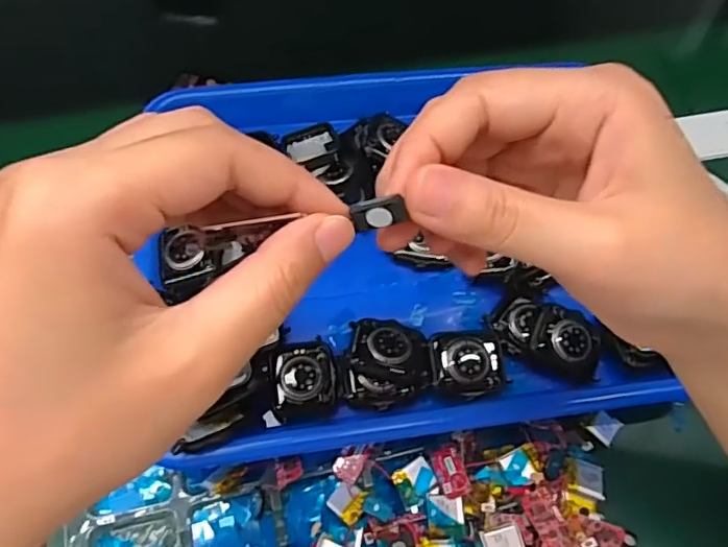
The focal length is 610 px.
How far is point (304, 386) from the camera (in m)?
0.33
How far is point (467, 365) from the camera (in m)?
0.33
